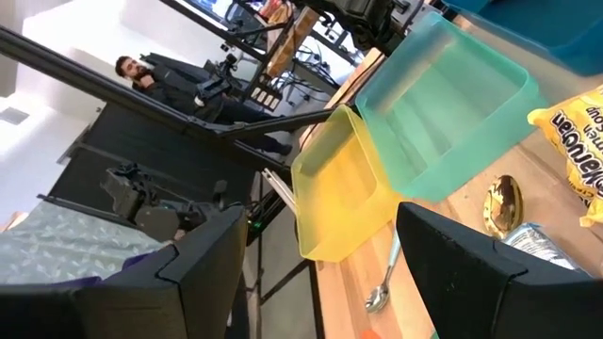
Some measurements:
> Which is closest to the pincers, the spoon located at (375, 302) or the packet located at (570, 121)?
the packet
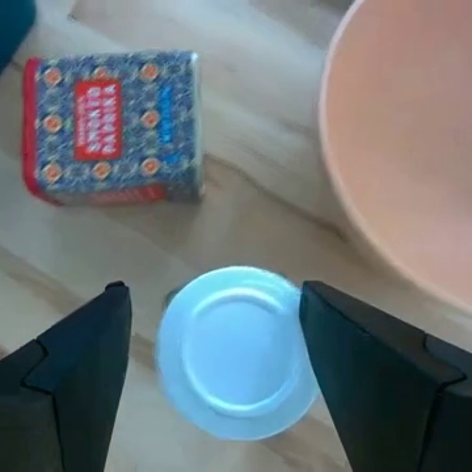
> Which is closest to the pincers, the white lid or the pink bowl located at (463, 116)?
the white lid
